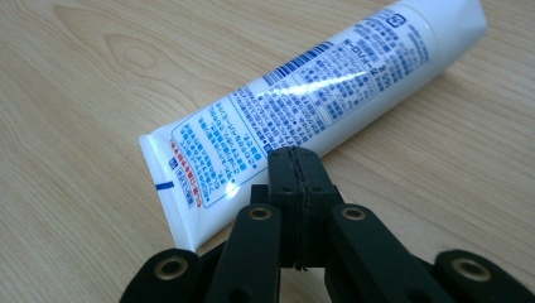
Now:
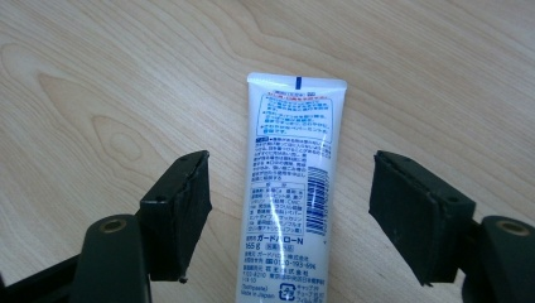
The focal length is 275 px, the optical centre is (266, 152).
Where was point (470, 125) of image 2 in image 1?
[505, 12]
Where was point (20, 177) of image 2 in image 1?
[31, 91]
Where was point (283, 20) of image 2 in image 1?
out of view
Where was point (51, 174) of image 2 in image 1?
[62, 87]
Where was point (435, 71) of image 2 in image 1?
out of view
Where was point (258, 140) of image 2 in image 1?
moved
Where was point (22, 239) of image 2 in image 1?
[29, 145]
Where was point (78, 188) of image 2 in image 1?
[90, 96]
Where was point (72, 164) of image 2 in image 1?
[84, 76]
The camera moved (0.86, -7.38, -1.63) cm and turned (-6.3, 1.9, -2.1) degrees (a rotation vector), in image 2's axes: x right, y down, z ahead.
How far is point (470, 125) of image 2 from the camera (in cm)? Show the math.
In image 1: (505, 12)
Lens distortion: small
Corrected for the turn = (505, 12) rotated by (6.3, -1.9, 2.1) degrees = (509, -14)
Shift in y = -14 - 125 = -139 px
Pixels from centre = -14 - 152 = -166 px
Depth = (focal length * move down - pixels from centre * move ahead) / shift = (275 * (-7.38) - (-166) * (-1.63)) / (-139) = (-2029.5 - 270.58) / (-139) = -2300.08 / (-139) = 16.5 cm
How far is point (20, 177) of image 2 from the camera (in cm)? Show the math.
In image 1: (31, 91)
Lens distortion: small
Corrected for the turn = (31, 91) rotated by (6.3, -1.9, 2.1) degrees = (9, 47)
Shift in y = 47 - 177 = -130 px
Pixels from centre = 47 - 152 = -105 px
Depth = (focal length * move down - pixels from centre * move ahead) / shift = (275 * (-7.38) - (-105) * (-1.63)) / (-130) = (-2029.5 - 171.15) / (-130) = -2200.65 / (-130) = 16.9 cm
